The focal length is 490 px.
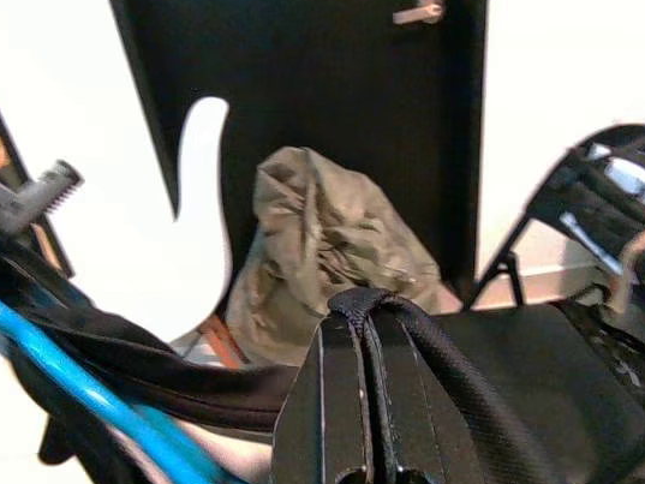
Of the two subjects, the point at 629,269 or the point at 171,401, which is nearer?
the point at 171,401

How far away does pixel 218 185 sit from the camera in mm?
868

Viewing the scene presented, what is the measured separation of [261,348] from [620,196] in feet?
2.76

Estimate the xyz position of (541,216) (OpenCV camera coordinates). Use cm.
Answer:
(33.6, -3.9, 75.4)

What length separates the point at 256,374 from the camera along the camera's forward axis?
13.4 cm

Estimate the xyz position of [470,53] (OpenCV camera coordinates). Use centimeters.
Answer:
(33.1, -42.4, 110.4)

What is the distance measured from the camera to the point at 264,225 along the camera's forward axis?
43.87 inches

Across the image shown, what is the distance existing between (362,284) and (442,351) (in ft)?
3.05

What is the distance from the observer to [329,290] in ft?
3.38

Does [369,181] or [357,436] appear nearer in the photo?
[357,436]

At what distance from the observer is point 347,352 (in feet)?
0.28

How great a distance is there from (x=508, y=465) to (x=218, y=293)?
81.7 cm

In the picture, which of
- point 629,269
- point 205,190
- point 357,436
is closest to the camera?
point 357,436

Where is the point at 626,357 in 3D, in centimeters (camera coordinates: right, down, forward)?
(65.8, 25.0, 105.3)

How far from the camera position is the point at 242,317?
1181mm

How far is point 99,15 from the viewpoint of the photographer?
1.00 metres

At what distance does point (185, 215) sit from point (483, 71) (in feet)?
2.38

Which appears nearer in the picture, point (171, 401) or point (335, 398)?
point (335, 398)

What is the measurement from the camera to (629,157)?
1.973ft

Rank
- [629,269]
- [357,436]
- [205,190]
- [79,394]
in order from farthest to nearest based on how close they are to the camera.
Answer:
[205,190] > [629,269] > [79,394] > [357,436]

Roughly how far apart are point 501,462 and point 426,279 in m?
0.96

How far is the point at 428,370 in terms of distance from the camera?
8.2 cm

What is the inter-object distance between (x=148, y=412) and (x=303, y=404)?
74mm
